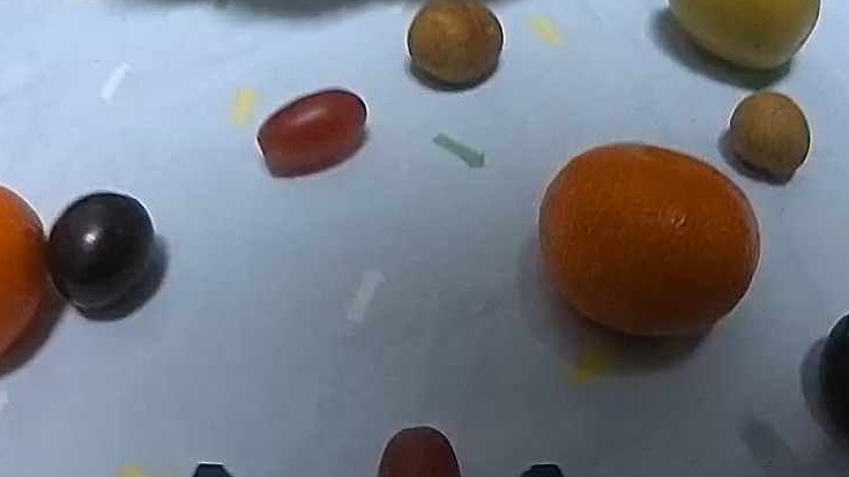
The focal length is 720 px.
[INFO] the red oval fruit at (310, 132) camera depth: 176 millimetres.
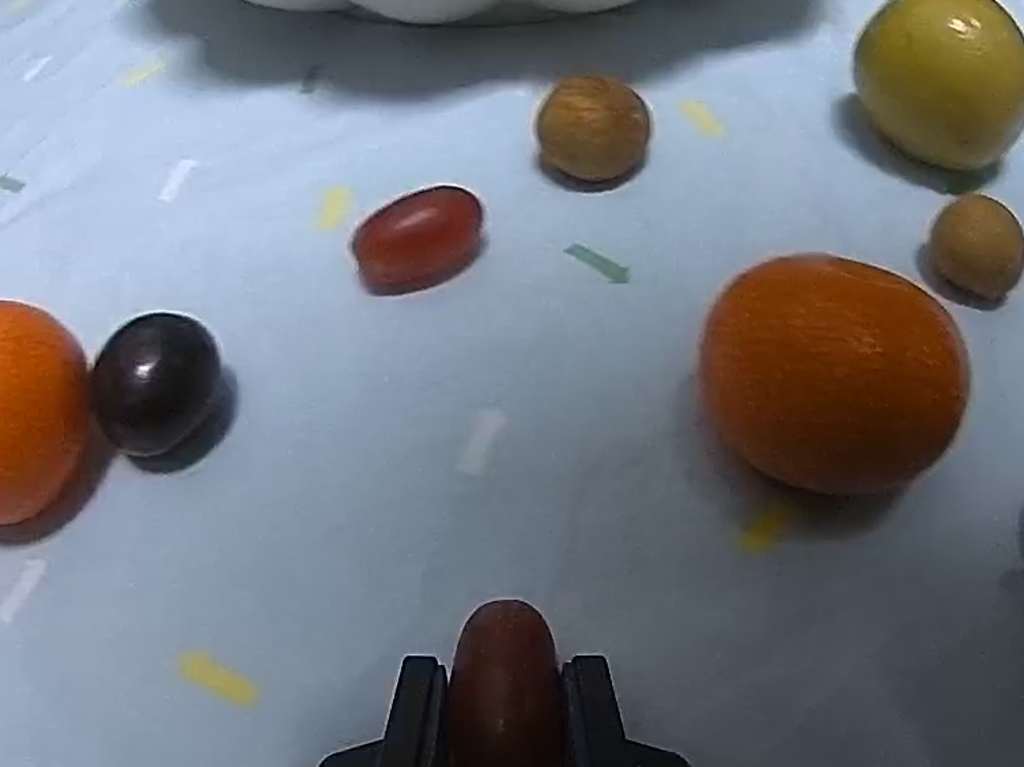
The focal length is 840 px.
[INFO] the red oval fruit at (416, 241) camera depth: 167 millimetres.
